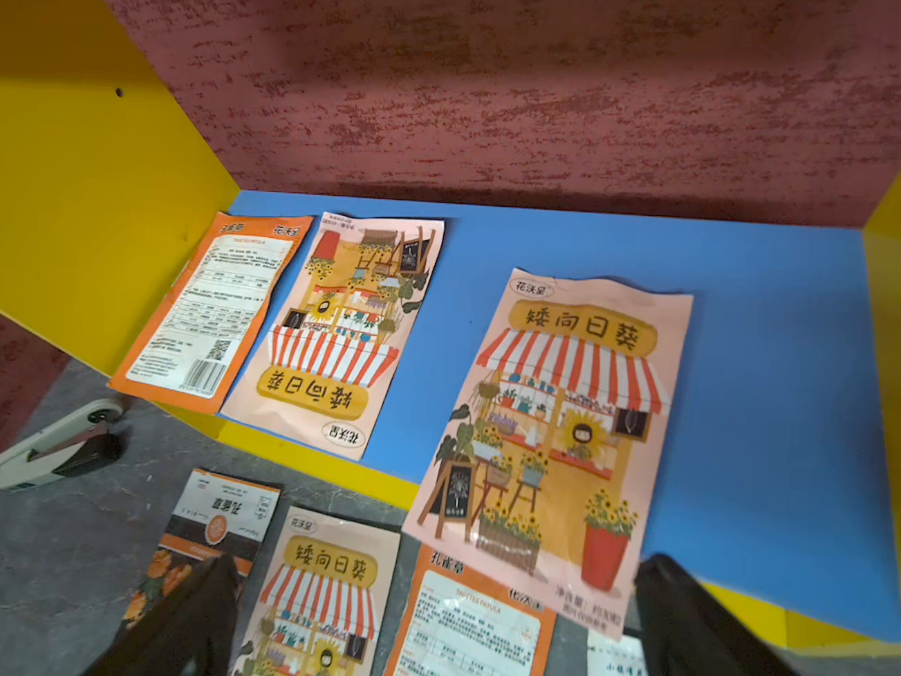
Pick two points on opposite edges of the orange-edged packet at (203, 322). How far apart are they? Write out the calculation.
True span ≈ 16.9 cm
Opposite edges: (161, 402), (259, 217)
Span in pixels = √((259 − 161)² + (402 − 217)²) = 209 px
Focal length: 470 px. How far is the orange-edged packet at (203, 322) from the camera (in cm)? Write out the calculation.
Depth = focal length × true span / span in pixels = 470 × 16.9 / 209 = 38.0 cm
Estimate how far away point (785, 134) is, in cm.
39.9
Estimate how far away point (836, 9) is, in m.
0.32
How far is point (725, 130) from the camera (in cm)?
41.1
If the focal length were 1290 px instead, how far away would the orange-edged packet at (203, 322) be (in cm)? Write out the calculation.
Depth = focal length × true span / span in pixels = 1290 × 16.9 / 209 = 104.3 cm
